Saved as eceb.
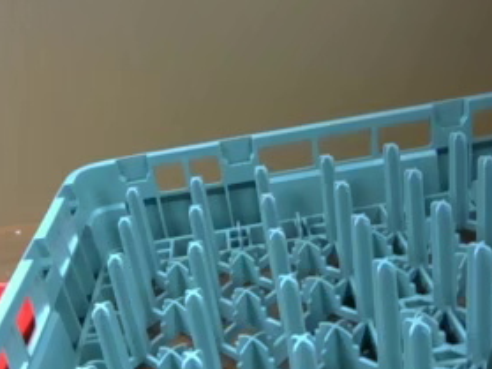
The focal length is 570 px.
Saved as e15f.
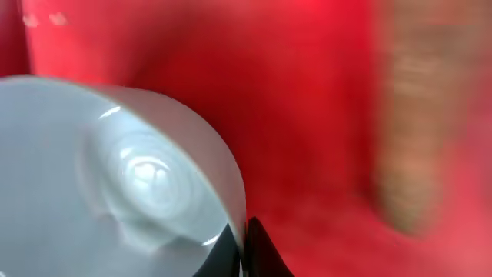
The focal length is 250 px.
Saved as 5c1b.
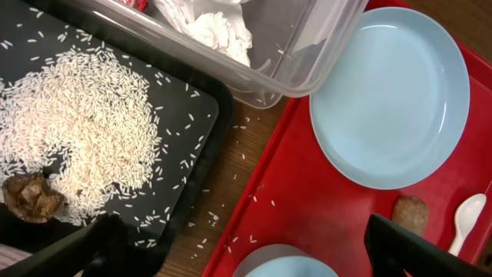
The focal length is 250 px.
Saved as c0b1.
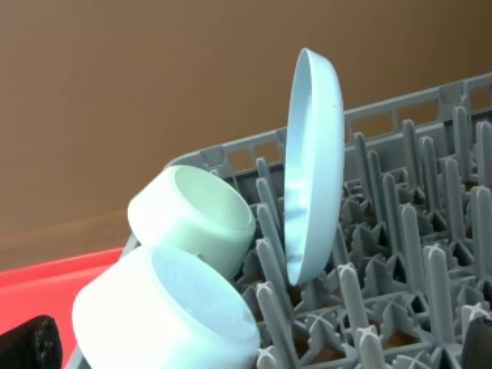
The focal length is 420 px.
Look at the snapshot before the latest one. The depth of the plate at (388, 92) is 27.3cm.
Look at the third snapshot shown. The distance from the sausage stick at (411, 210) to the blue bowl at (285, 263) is 15.4cm.
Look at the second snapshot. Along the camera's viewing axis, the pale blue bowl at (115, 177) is 13.7cm out.
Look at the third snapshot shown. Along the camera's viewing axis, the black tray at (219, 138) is 24.3cm out.
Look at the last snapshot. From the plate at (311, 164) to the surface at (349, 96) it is 35.3cm.
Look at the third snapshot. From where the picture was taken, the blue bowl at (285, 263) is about 22.5cm away.
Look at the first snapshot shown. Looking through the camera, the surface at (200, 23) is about 57.3cm away.
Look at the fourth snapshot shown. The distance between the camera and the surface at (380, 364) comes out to 21.0cm.
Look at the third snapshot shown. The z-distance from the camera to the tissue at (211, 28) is 21.7cm.
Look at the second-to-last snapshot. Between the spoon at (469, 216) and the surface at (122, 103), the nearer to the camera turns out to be the surface at (122, 103).
